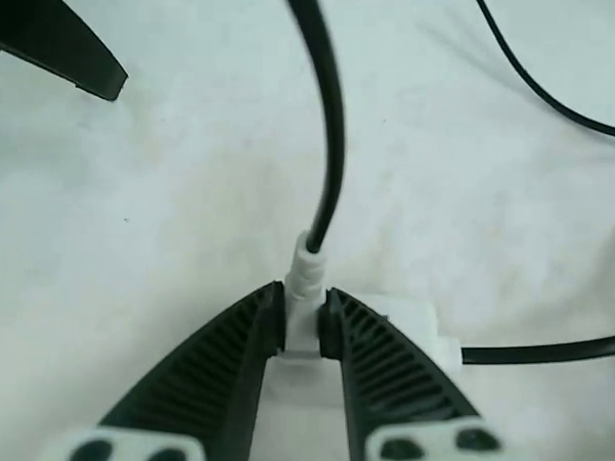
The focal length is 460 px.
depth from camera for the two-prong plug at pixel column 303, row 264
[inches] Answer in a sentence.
The estimated depth of the two-prong plug at pixel column 303, row 264 from the camera is 4.6 in.

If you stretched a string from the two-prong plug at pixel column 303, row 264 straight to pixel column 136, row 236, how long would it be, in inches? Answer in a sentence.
Measured in 3D, the distance from the two-prong plug at pixel column 303, row 264 to pixel column 136, row 236 is 3.2 in.

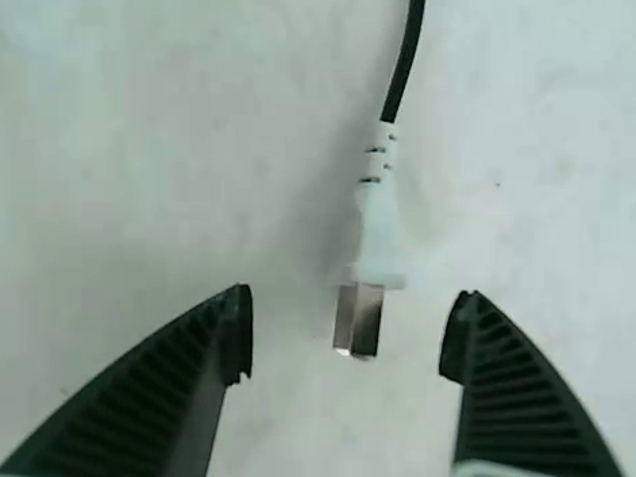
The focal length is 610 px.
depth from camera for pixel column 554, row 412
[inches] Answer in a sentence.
The estimated depth of pixel column 554, row 412 from the camera is 3.8 in.

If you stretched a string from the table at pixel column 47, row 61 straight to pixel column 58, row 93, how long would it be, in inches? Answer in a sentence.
Measured in 3D, the distance from the table at pixel column 47, row 61 to pixel column 58, row 93 is 0.3 in.

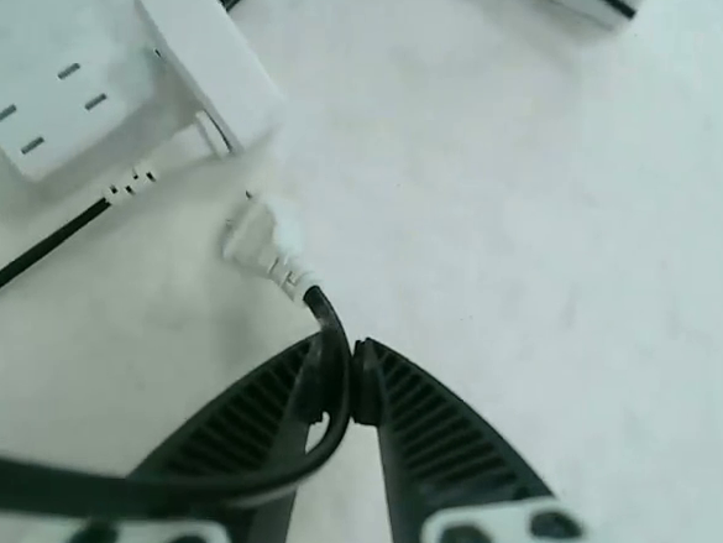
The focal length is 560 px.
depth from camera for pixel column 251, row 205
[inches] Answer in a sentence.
The estimated depth of pixel column 251, row 205 from the camera is 7.2 in.

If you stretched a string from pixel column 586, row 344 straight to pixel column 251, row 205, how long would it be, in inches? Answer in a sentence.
Measured in 3D, the distance from pixel column 586, row 344 to pixel column 251, row 205 is 4.5 in.

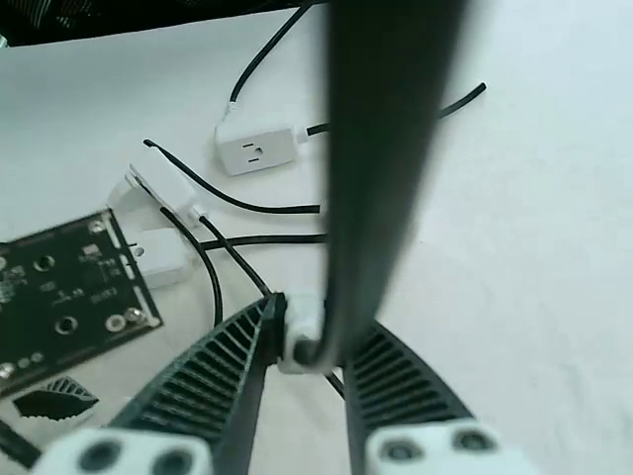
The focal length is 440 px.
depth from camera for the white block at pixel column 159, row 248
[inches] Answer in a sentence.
The estimated depth of the white block at pixel column 159, row 248 from the camera is 9.7 in.

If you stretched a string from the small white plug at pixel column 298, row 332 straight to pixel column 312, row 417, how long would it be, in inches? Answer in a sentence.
Measured in 3D, the distance from the small white plug at pixel column 298, row 332 to pixel column 312, row 417 is 4.5 in.

